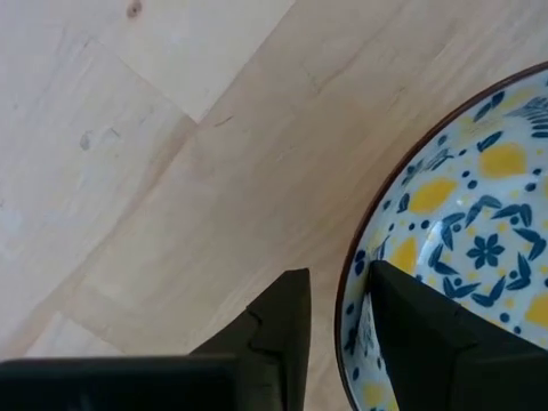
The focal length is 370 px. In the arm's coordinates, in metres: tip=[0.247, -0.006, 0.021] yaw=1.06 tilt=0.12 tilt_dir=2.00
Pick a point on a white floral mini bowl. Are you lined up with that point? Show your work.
White floral mini bowl: pixel (528, 206)
Where the gripper would land: (336, 273)
Offset right in the image ≈ 0.066 m
Offset up in the image ≈ 0.017 m
Image right, in the arm's axes = (cos(yaw), sin(yaw)) = (cos(1.06), sin(1.06)) = (0.489, 0.872)
Image up, in the arm's axes = (-sin(yaw), cos(yaw)) = (-0.872, 0.489)
Move = offset right · image right + offset up · image up = 0.066 · (0.489, 0.872) + 0.017 · (-0.872, 0.489) = (0.017, 0.066) m
New position = tip + move = (0.247, -0.006) + (0.017, 0.066) = (0.264, 0.060) m
Distance to move = √(0.017² + 0.066²) = 0.068 m
Lined up (within 0.02 m)? 0.068 ≥ 0.02, so no
